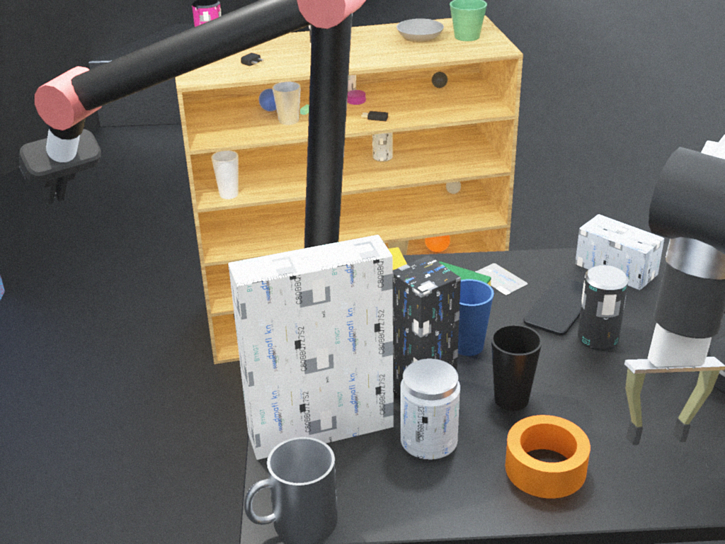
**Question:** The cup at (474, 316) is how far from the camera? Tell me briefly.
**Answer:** Around 1.48 m.

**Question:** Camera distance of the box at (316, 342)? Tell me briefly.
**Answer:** 1.27 m from the camera.

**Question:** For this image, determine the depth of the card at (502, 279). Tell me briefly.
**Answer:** Depth: 1.71 m.

